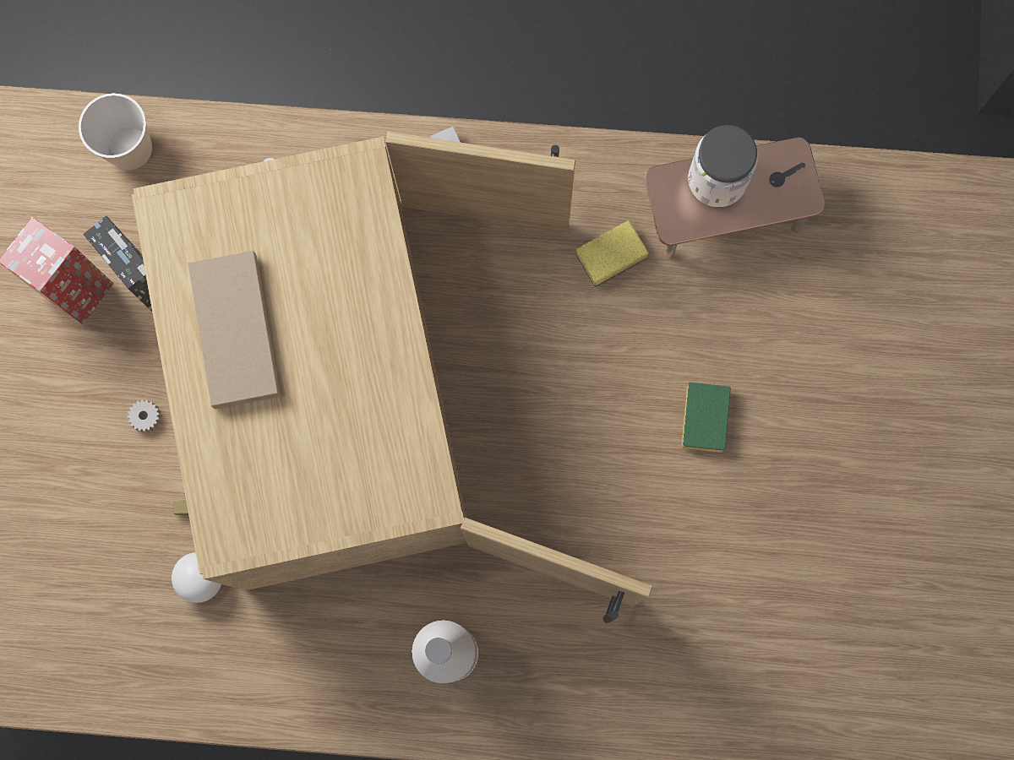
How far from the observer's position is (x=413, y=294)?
1921 millimetres

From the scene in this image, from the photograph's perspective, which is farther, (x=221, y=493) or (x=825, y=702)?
(x=825, y=702)

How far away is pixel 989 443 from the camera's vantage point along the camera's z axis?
7.106 feet

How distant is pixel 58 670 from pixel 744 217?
1.100m

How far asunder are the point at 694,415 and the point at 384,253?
1.646 feet

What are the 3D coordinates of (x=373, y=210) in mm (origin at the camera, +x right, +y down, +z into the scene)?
(-164, -207, 1940)

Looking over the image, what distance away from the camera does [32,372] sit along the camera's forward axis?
2.197 meters

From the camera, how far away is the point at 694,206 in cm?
212.7

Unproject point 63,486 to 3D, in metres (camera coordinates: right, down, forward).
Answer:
(-0.606, 0.146, 2.169)

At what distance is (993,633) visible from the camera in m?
2.120

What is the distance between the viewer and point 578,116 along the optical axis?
3.041 meters

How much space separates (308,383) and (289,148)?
48.8 centimetres

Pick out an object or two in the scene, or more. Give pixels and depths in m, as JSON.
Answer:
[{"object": "box", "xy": [233, 329], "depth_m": 1.891}, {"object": "gear", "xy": [140, 411], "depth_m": 2.167}]

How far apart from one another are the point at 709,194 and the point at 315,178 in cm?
51.6

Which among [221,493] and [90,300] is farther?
[90,300]

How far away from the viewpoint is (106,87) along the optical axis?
3.062 m

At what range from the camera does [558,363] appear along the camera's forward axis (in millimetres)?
2192

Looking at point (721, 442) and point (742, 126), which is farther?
point (742, 126)
